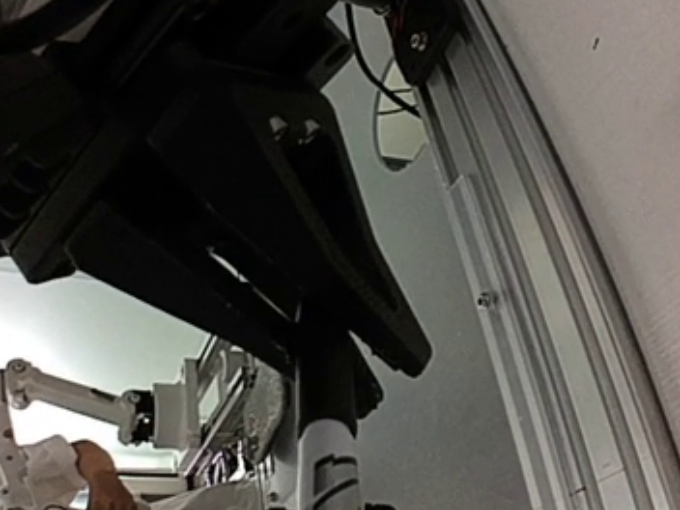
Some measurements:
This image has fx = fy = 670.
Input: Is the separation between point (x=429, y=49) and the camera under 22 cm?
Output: nope
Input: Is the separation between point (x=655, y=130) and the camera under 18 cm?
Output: nope
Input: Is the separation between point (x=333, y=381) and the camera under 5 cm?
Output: nope
